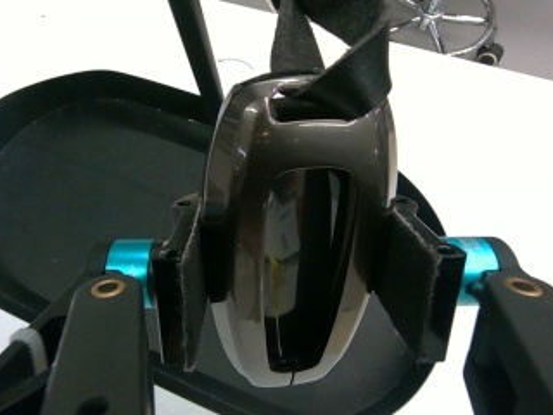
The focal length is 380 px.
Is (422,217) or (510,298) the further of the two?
(422,217)

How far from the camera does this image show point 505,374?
64mm

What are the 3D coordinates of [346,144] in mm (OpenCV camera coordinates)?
(14, -13, 79)

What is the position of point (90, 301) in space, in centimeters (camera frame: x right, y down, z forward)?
(-3.1, 1.6, 6.1)

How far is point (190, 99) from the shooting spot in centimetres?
23.5

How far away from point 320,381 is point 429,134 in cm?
18.5

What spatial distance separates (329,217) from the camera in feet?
0.288

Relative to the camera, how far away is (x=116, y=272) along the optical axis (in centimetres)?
7.3

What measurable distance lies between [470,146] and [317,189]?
23.0 centimetres

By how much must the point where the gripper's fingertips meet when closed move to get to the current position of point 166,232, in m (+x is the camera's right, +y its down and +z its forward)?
(-0.069, 0.009, 0.115)

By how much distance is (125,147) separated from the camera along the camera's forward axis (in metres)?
0.250

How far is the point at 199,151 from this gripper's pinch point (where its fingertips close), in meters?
0.152

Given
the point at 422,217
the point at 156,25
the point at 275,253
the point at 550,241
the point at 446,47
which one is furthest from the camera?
the point at 446,47

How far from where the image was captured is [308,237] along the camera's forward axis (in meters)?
0.089

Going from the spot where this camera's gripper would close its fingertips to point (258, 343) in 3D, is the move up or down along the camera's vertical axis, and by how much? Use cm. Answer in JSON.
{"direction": "down", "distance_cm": 2.8}

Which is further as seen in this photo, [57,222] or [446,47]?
[446,47]

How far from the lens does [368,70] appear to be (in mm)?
72

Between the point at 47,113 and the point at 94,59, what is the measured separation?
0.192ft

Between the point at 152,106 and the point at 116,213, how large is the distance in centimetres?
8.0

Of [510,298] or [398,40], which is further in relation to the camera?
[398,40]

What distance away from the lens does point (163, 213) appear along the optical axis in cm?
23.2

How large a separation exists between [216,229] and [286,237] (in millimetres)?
17

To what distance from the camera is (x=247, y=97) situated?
7.7 cm

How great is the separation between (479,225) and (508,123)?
89 mm

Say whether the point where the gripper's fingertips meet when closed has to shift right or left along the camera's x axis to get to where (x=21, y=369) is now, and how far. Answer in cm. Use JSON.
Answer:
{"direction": "left", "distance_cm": 4.2}

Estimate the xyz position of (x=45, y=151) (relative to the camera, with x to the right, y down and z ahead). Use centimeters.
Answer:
(-16.0, -3.9, 24.9)

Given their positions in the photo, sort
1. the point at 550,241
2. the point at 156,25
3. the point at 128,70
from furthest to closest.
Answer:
the point at 156,25
the point at 128,70
the point at 550,241
